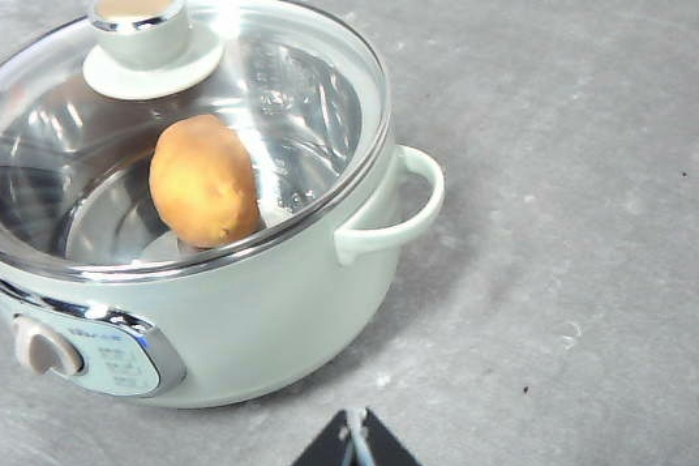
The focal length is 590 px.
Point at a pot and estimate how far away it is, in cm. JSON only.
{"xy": [114, 307], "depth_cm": 26.0}
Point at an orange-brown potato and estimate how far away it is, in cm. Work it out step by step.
Pixel: (204, 195)
Edges: (151, 195), (252, 169)
Apparent size = √((252 − 151)² + (195 − 169)²) = 104 px
Real size ≈ 6.1 cm
Depth = focal length × real size ÷ apparent size = 590 × 6.1 ÷ 104 = 34.6 cm
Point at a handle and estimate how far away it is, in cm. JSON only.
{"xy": [354, 242], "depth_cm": 27.9}
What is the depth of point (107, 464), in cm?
34.7
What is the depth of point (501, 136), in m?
0.501
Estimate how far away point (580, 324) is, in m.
0.384
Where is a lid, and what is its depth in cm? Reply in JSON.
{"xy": [44, 157], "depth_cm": 36.1}
